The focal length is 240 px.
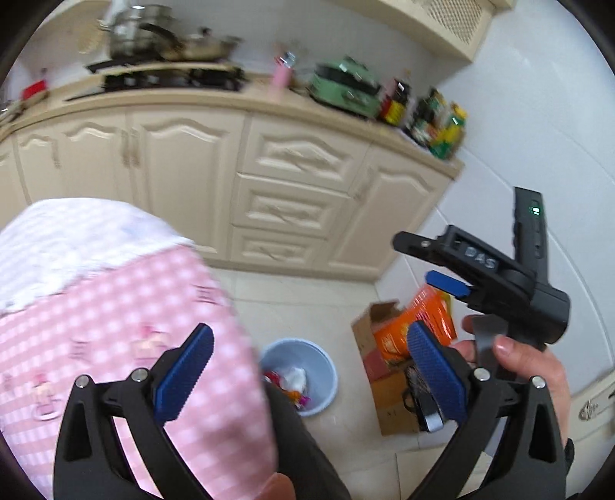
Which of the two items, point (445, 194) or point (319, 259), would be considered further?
point (319, 259)

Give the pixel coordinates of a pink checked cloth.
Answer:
[96, 308]

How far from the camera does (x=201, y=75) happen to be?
656 mm

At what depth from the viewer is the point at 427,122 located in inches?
30.37

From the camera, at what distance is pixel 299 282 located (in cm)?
121.0

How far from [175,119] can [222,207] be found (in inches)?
14.72

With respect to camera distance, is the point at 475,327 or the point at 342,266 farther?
the point at 342,266

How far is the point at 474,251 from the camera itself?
5.00 inches

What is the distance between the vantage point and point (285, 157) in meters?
0.71

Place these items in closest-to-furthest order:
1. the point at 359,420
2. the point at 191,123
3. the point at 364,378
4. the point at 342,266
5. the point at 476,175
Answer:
the point at 191,123, the point at 476,175, the point at 359,420, the point at 364,378, the point at 342,266

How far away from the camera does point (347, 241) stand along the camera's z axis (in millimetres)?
1039

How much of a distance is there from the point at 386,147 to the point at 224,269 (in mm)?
891

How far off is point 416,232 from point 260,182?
0.74 meters

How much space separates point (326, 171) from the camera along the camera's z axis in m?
0.76

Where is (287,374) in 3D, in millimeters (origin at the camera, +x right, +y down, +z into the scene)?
(-80, 435, 800)

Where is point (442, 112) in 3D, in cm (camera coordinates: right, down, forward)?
(55.7, -60.2, 73.6)

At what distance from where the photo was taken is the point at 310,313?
110.2cm

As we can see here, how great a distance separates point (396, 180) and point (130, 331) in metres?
0.89

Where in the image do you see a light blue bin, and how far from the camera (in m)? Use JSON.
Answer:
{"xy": [324, 359], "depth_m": 0.701}
